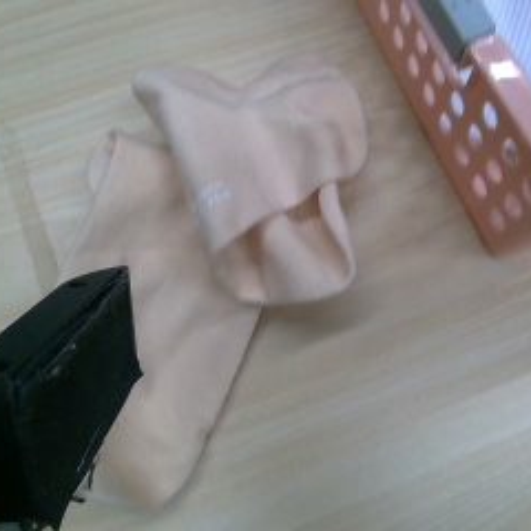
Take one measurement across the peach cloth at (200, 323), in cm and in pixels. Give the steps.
Actual span ≈ 16.6 cm
Edges: (184, 483), (226, 87)
Apparent span = √((226 − 184)² + (483 − 87)²) = 398 px
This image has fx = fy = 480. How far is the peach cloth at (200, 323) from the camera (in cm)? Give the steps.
Distance = focal length × actual span / apparent span = 480 × 16.6 / 398 = 20.0 cm
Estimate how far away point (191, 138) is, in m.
0.194
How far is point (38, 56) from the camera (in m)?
0.232
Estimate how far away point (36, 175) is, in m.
0.218
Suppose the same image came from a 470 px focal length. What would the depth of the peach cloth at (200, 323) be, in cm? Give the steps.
Distance = focal length × actual span / apparent span = 470 × 16.6 / 398 = 19.6 cm
